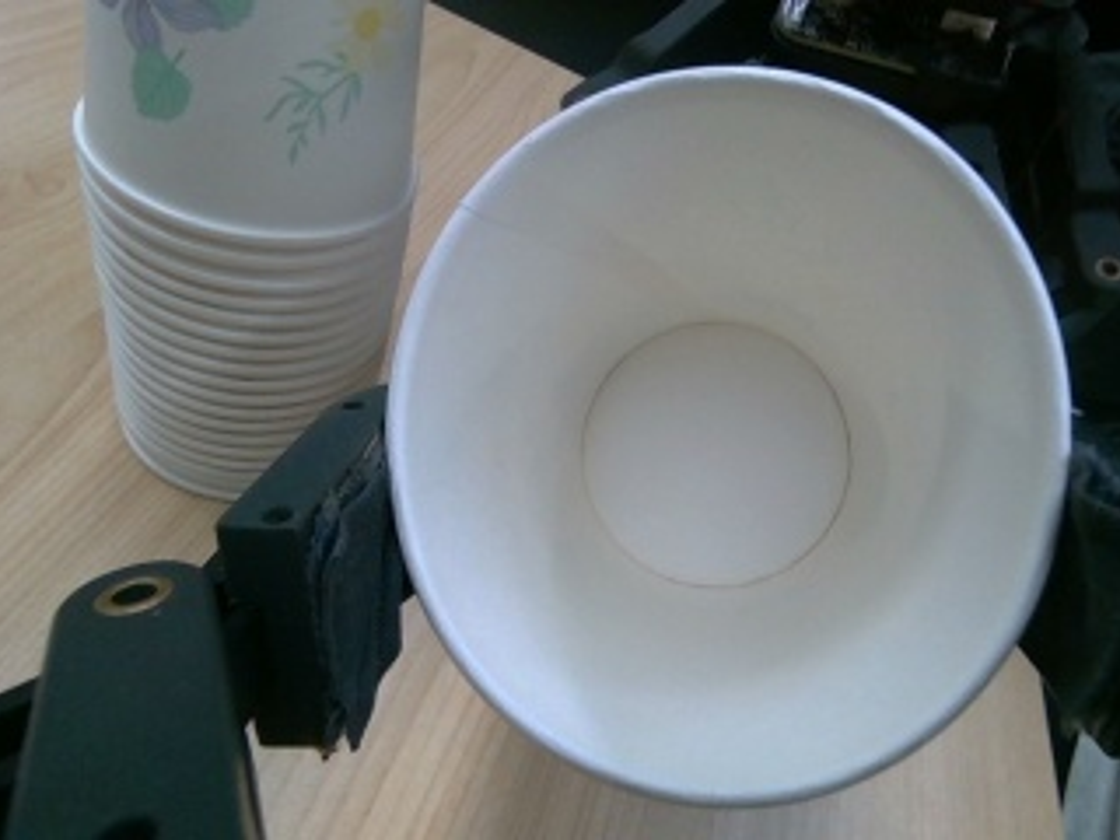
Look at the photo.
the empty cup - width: 7 cm
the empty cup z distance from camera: 13 cm
